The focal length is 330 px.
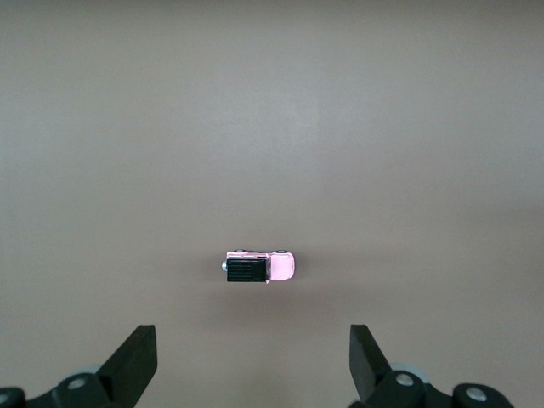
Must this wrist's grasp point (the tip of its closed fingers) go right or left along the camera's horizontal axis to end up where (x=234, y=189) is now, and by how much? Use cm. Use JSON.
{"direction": "left", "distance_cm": 6.6}

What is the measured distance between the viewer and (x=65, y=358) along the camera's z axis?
0.669 m

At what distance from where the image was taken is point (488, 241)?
2.001 ft

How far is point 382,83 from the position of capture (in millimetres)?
588

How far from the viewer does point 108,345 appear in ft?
2.173

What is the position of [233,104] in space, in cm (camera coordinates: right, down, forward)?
(-7.6, -19.0, 60.3)

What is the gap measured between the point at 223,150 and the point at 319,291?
325mm

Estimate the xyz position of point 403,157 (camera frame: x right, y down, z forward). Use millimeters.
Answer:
(236, -92, 602)

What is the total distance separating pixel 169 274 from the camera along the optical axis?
64.3 centimetres

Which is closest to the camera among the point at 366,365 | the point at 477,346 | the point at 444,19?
the point at 366,365

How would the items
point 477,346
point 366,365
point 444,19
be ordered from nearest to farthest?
point 366,365 → point 444,19 → point 477,346

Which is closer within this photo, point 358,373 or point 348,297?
point 358,373

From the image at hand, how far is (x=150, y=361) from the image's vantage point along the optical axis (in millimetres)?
152

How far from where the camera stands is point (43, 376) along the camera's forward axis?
0.675 m

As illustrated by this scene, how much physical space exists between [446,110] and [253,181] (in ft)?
1.220

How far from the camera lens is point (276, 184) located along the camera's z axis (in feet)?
2.022

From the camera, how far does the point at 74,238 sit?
25.30 inches

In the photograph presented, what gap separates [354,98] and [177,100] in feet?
1.061

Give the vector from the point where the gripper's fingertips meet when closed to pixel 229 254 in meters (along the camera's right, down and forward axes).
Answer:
(-0.072, 0.024, 0.446)

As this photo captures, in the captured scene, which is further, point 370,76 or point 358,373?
point 370,76

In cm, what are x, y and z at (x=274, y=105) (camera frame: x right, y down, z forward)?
(-0.1, -18.6, 60.0)

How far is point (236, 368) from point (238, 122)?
481 mm

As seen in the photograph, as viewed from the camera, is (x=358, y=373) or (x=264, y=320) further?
(x=264, y=320)

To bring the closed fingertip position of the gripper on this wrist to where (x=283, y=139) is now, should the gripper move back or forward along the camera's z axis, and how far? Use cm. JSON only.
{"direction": "forward", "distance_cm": 44.2}

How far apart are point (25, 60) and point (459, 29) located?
0.789 meters

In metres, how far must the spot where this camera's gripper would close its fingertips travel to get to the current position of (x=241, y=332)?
0.522

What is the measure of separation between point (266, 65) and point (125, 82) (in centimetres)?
26.3
